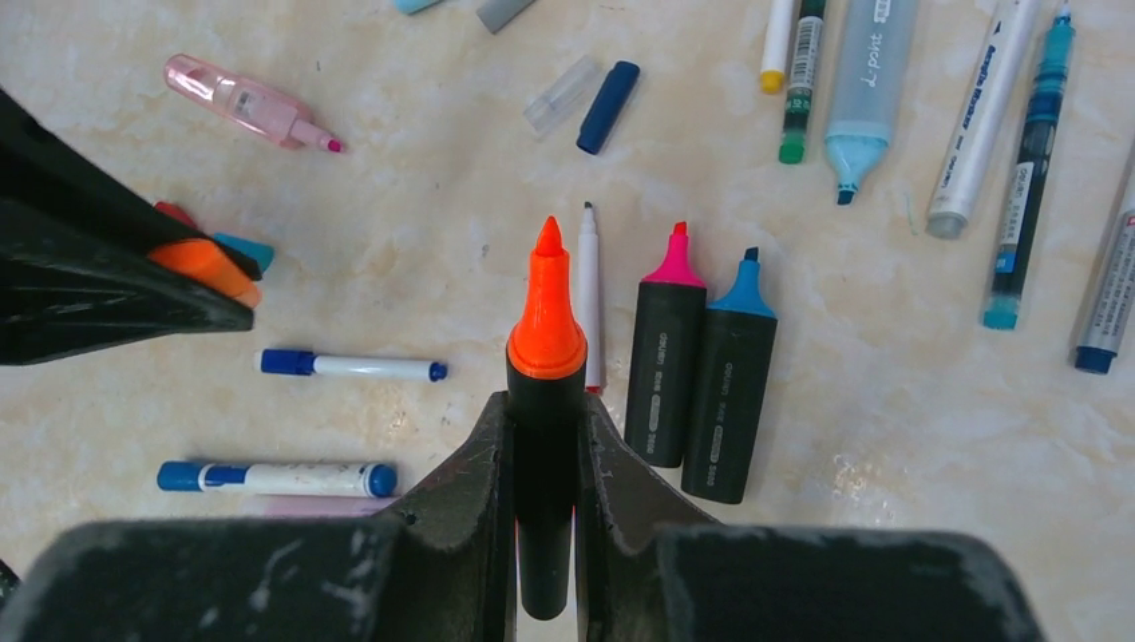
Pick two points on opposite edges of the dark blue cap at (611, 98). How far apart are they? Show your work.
Physical span: about 4.3 cm
Edges: (584, 150), (630, 63)
Span in the image = sqrt((630 - 584)^2 + (150 - 63)^2) = 98 px
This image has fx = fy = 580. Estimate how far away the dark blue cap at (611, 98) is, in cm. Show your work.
Distance from the camera = focal length * physical span / span in the image = 580 * 4.3 / 98 = 25.4 cm
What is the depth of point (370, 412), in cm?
28.9
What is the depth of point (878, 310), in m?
0.221
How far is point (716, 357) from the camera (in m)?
0.224
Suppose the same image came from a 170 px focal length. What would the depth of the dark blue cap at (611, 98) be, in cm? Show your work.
Distance from the camera = focal length * physical span / span in the image = 170 * 4.3 / 98 = 7.5 cm
